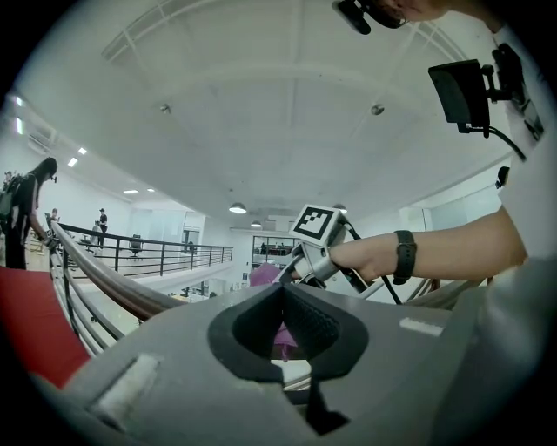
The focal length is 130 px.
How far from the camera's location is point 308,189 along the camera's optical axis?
4896mm

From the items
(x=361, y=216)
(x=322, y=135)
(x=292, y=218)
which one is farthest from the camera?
(x=292, y=218)

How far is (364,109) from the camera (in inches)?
68.97

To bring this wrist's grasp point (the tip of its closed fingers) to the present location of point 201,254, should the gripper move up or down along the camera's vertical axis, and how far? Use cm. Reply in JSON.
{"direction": "down", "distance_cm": 138.6}

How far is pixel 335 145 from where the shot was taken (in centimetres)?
281.9

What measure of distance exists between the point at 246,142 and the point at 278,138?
769mm

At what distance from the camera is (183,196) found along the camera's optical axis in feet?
10.537

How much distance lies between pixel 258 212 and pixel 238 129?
5.090 meters

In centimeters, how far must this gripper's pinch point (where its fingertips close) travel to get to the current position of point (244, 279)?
797.1

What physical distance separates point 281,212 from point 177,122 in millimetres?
5727

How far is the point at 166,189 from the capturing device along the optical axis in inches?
101.93

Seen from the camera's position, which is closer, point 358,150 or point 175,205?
point 358,150

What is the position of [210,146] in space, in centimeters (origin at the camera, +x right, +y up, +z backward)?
(-179.0, 185.0, -287.8)

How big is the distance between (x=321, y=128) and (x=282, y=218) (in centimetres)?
430.7

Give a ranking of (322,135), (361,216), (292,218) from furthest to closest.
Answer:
1. (292,218)
2. (361,216)
3. (322,135)

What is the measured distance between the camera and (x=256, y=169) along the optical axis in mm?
3881

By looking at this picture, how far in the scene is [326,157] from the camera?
3272mm

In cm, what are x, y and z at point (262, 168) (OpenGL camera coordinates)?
(-54.8, 155.1, -385.7)

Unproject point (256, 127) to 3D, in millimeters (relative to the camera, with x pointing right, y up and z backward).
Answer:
(-516, 1971, -2472)

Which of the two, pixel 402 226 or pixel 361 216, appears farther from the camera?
pixel 361 216

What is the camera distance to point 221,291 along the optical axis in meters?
6.620

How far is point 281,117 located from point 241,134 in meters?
1.002

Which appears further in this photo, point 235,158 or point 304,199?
point 304,199

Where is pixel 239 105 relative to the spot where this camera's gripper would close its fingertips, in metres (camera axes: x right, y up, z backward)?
(-0.762, 2.165, -1.830)

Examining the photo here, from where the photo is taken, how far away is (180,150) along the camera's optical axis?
8.345 feet

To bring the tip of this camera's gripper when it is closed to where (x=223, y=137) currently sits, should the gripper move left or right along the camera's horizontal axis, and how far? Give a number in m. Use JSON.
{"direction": "left", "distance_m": 1.348}

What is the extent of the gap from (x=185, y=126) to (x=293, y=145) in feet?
8.441
